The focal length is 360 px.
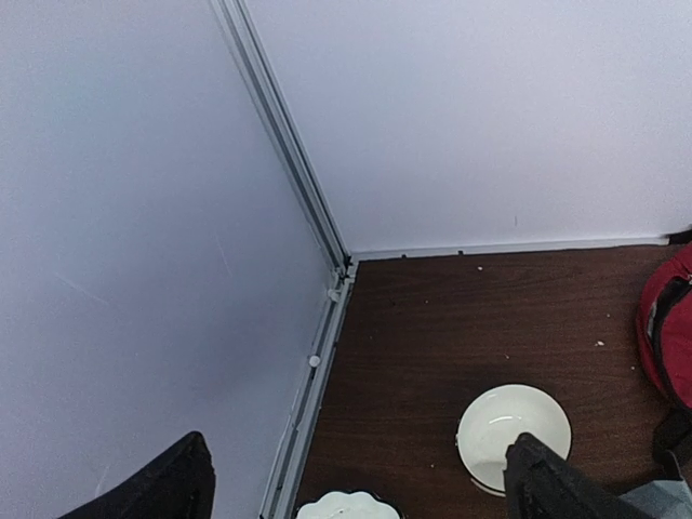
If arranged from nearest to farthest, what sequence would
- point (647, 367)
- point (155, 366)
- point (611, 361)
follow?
point (155, 366) < point (647, 367) < point (611, 361)

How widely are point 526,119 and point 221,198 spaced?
39.6cm

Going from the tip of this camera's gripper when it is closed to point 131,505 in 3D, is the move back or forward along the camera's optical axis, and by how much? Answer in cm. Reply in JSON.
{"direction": "back", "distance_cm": 3.8}

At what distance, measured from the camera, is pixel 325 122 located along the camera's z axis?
0.491 metres

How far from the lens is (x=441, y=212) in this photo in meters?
0.557

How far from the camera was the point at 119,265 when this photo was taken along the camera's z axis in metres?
0.253

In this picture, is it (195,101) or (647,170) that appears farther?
(647,170)

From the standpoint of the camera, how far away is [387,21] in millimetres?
371

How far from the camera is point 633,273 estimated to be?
1.435ft

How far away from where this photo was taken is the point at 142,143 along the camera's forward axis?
273mm

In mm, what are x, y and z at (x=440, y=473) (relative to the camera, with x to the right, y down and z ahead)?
(93, 220, 346)

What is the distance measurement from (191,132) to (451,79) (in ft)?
1.038

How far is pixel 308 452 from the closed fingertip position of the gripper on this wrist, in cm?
36.2

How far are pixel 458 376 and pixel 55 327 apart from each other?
1.374ft

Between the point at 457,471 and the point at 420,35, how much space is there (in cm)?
50.6

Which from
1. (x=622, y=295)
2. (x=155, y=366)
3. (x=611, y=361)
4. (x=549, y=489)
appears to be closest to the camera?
(x=549, y=489)

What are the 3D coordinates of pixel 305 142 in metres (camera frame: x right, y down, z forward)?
(-0.075, -0.192, 0.521)

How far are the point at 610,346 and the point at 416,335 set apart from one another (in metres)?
0.263

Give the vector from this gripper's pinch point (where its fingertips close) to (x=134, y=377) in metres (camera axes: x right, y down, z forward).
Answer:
(-0.186, 0.037, 0.165)

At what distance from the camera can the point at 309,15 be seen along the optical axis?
382mm

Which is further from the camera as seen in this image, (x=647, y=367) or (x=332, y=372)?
(x=332, y=372)

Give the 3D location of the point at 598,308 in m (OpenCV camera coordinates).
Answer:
(0.333, 0.052, 0.421)

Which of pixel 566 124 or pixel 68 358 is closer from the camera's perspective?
pixel 68 358

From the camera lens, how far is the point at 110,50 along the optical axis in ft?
0.740

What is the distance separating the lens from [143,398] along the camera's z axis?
0.263m

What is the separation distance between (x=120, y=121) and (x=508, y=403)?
1.493 feet

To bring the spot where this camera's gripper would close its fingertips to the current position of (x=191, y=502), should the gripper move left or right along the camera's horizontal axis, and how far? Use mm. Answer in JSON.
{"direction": "left", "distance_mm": 46}
